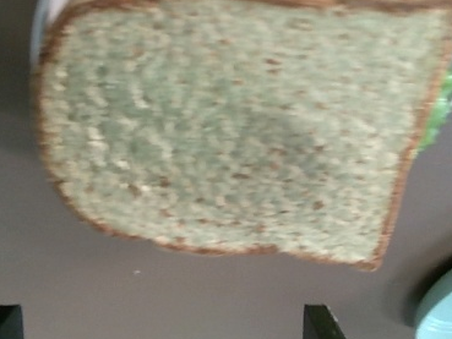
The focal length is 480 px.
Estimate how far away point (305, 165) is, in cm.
15.6
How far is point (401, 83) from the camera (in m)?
0.141
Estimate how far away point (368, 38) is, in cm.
13.3
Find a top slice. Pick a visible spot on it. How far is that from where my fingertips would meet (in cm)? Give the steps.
Where the fingertips would meet: at (165, 314), depth: about 16.4 cm
Top slice: at (246, 126), depth: about 14.8 cm
Ahead = object depth - fingertip depth = 14.8 - 16.4 = -1.6 cm
Right of the fingertips: about 2.6 cm
Down from the fingertips: about -6.5 cm
Total distance = sqrt(ahead^2 + right^2 + down^2) = sqrt((-1.6)^2 + 2.6^2 + (-6.5)^2) = 7.2 cm
